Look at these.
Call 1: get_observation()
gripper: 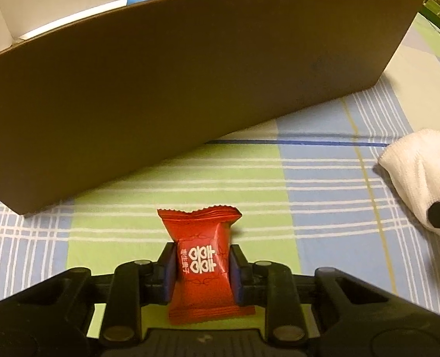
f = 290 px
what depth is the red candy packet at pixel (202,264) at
0.136 m
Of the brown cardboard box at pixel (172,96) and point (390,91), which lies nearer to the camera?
The brown cardboard box at pixel (172,96)
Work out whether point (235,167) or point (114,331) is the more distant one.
Point (235,167)
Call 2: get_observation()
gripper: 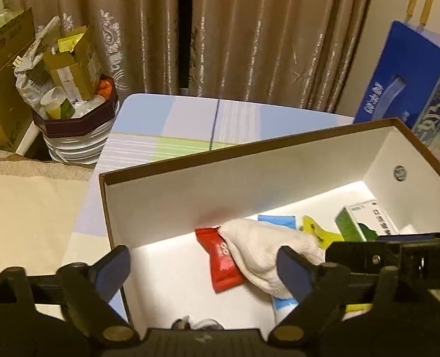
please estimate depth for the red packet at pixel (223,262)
0.271 m
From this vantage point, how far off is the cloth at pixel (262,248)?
0.236 m
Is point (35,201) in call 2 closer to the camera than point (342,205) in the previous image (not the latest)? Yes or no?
No
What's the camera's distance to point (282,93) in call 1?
0.197 m
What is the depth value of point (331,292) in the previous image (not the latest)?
0.078 m
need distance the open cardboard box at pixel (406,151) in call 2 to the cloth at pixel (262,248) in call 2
0.231 m
